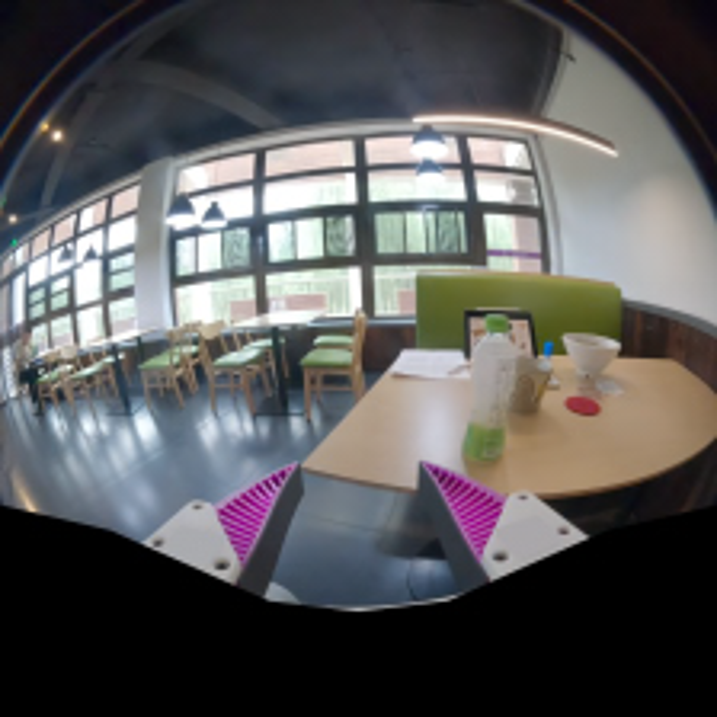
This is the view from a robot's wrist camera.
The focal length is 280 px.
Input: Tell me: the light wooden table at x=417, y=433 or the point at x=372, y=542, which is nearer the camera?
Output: The light wooden table at x=417, y=433 is closest.
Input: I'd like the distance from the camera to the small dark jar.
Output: There isn't a small dark jar in this view.
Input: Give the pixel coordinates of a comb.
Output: This photo doesn't show any comb.
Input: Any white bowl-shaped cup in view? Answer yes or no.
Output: yes
